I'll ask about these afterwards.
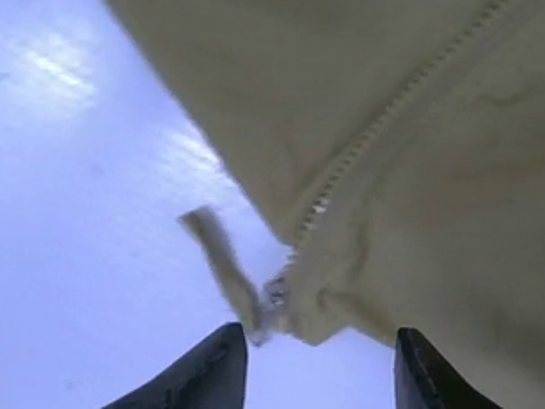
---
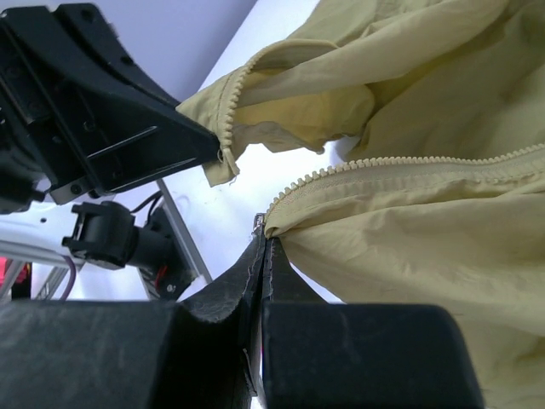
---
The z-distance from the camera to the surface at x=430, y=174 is 16.3 cm.
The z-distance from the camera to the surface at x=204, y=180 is 55.6 cm.
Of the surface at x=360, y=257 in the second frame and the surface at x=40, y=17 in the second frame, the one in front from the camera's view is the surface at x=360, y=257 in the second frame.
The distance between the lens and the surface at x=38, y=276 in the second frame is 119.6 cm.
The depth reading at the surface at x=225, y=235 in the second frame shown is 47.6 cm.
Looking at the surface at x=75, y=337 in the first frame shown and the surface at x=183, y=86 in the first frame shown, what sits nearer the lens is the surface at x=183, y=86 in the first frame shown.
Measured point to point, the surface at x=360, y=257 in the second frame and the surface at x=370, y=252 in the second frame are 0.5 cm apart.
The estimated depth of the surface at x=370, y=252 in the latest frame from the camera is 13.9 cm.
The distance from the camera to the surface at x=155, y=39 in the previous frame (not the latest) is 22.7 cm.
